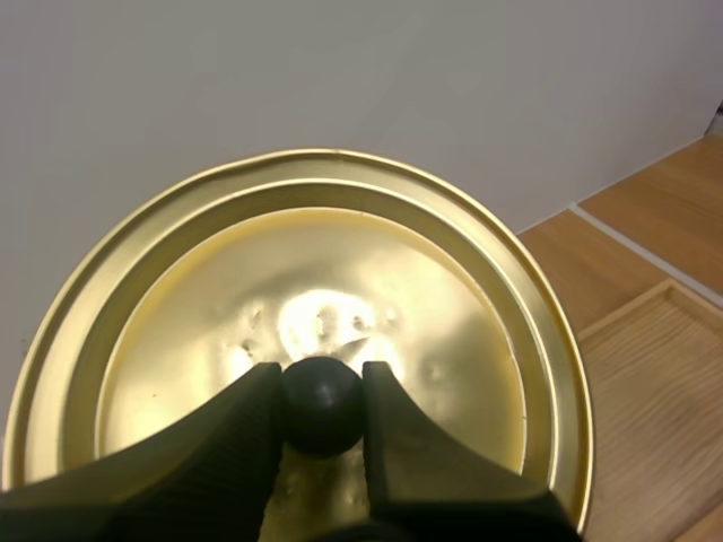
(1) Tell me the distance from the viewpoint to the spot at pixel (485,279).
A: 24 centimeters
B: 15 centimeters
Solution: B: 15 centimeters
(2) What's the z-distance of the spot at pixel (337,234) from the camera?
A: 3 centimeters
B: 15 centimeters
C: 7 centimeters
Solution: B: 15 centimeters
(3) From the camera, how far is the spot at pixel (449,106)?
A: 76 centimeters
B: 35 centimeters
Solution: B: 35 centimeters
